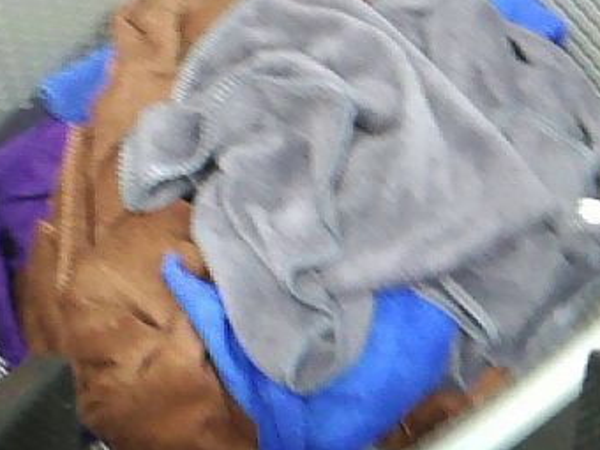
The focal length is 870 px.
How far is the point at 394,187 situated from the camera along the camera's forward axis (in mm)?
391

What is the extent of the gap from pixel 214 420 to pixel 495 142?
0.589 feet

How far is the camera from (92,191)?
15.86 inches

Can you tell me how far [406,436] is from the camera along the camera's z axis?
406 millimetres

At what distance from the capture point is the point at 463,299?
1.304ft

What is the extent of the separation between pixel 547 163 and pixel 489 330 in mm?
103

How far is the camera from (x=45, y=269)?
386mm

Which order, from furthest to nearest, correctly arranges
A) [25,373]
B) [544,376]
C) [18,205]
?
[18,205] > [544,376] > [25,373]

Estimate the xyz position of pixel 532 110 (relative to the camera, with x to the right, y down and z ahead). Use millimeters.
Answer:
(122, -60, 453)

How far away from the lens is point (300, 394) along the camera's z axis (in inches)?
14.49

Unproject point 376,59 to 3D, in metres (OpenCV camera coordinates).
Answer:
(0.038, -0.081, 0.422)

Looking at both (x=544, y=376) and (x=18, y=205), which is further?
(x=18, y=205)

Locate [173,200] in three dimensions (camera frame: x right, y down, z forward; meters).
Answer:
(-0.058, -0.011, 0.401)

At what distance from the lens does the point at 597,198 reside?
462 mm

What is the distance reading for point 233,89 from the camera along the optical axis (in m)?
0.394

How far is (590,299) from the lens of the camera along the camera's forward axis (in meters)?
0.420

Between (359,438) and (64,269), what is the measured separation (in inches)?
5.69

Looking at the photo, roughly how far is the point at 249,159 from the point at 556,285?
15.7 cm

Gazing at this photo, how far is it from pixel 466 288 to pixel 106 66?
0.690 ft

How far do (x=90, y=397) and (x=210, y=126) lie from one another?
0.127 meters

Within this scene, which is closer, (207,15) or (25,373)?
(25,373)

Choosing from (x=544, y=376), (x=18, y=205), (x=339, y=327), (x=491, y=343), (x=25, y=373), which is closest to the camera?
(x=25, y=373)

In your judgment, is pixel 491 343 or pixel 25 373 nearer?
pixel 25 373
